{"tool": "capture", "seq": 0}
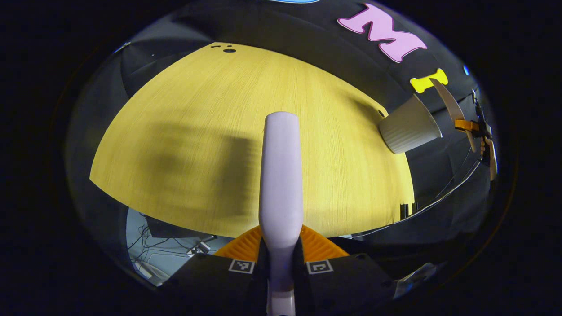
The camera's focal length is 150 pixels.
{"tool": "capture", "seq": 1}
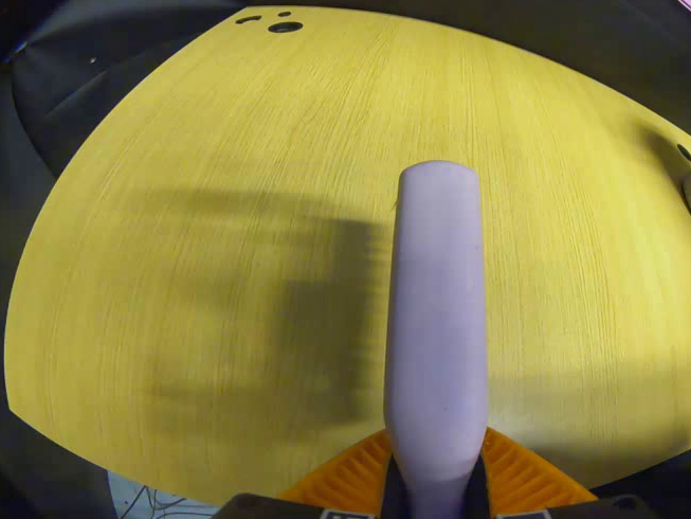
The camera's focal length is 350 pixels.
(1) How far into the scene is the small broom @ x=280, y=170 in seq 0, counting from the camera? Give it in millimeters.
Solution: 113 mm
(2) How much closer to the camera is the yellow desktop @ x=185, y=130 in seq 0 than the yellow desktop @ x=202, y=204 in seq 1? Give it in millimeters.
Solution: 41 mm
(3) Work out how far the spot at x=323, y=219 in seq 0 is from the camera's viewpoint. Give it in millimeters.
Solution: 242 mm
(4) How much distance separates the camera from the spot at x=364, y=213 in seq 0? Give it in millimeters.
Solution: 285 mm
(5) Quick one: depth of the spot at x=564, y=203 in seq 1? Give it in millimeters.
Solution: 278 mm
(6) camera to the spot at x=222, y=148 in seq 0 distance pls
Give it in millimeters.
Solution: 228 mm
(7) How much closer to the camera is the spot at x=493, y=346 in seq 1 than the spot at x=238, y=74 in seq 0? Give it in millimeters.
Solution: 98 mm
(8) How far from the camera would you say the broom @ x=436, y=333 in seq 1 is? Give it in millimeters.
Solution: 104 mm
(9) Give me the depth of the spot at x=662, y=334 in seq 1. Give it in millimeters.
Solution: 224 mm
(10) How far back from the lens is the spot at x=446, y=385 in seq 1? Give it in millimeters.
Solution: 96 mm
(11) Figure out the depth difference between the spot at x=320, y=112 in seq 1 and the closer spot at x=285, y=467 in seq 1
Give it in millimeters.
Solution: 122 mm
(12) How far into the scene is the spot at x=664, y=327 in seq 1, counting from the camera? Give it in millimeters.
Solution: 227 mm
